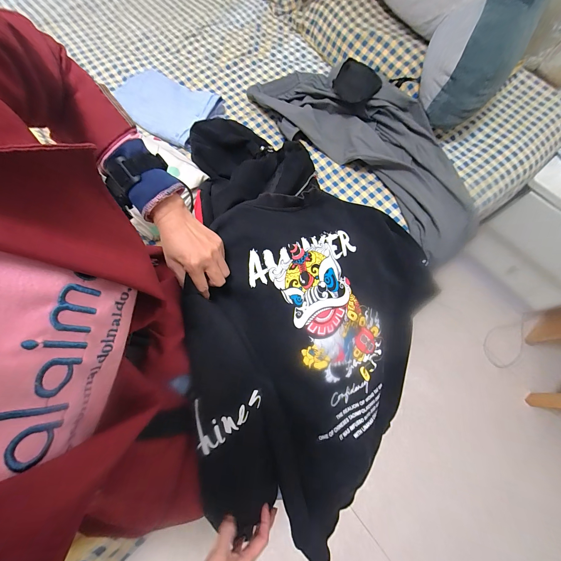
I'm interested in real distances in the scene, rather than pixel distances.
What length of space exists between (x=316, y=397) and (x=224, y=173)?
0.534m

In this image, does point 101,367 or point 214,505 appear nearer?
point 101,367

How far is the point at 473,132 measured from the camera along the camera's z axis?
0.756 m

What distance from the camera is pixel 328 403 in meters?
0.451

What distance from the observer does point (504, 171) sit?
2.345 ft

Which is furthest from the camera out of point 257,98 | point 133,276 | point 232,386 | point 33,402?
point 257,98

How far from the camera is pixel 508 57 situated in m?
0.573

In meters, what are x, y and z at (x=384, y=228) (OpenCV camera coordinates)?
(0.239, -0.119, 0.587)

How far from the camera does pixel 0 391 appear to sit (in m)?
0.138

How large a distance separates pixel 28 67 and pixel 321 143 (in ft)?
2.030

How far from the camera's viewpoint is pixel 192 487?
0.352 m

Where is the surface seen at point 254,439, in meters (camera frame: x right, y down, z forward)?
(-0.039, 0.241, 0.387)

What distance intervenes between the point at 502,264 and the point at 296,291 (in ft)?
3.468

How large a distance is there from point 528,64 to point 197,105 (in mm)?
1027

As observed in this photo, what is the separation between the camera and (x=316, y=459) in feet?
1.385

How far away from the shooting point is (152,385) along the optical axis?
0.878 ft

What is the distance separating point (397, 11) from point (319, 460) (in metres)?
1.174

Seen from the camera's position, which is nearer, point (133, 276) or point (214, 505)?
point (133, 276)

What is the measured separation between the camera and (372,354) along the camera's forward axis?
50.2 cm

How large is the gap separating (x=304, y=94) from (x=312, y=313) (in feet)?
2.255

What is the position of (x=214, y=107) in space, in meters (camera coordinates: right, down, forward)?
(-0.186, -0.483, 0.713)

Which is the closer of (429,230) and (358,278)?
(358,278)

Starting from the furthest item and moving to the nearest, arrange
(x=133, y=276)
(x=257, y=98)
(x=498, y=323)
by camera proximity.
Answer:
(x=498, y=323)
(x=257, y=98)
(x=133, y=276)
